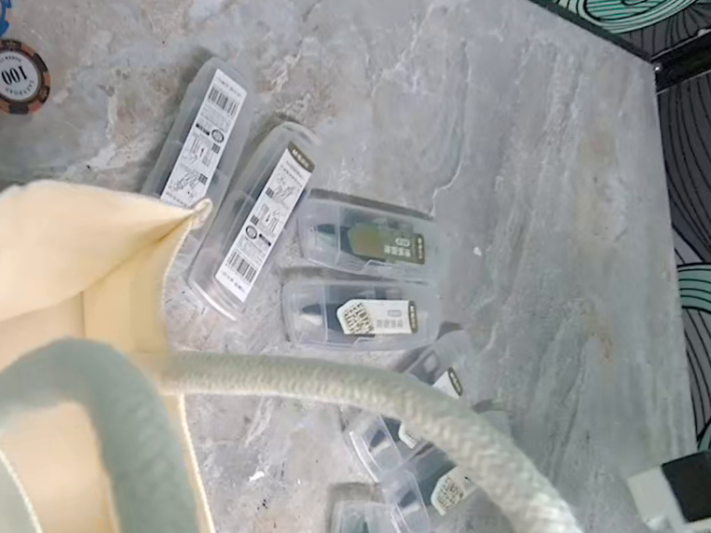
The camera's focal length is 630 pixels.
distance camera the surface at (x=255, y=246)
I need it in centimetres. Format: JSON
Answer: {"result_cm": 40.3}
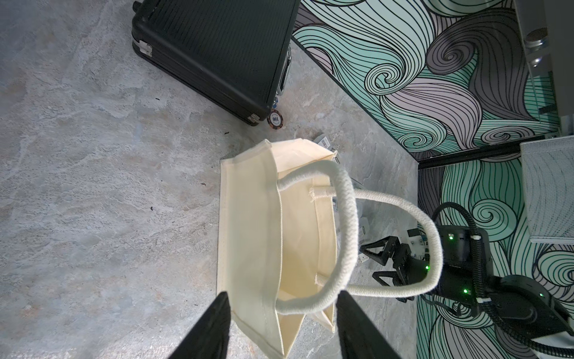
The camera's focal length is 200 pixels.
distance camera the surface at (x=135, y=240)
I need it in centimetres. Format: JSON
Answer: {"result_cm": 26.4}
